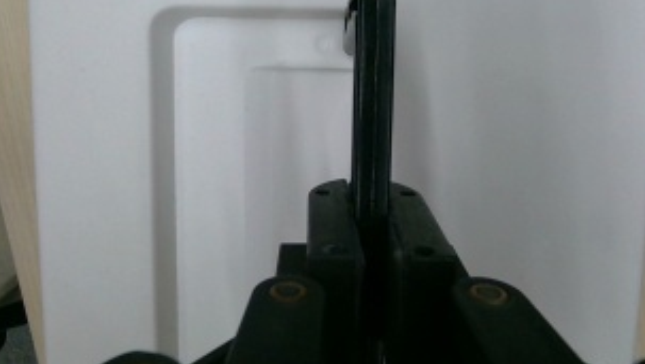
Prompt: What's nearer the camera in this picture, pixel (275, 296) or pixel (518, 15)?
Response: pixel (275, 296)

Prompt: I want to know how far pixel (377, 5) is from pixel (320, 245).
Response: about 4.5 cm

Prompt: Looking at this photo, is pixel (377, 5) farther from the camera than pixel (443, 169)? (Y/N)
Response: N

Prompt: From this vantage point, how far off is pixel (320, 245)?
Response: about 8.2 cm

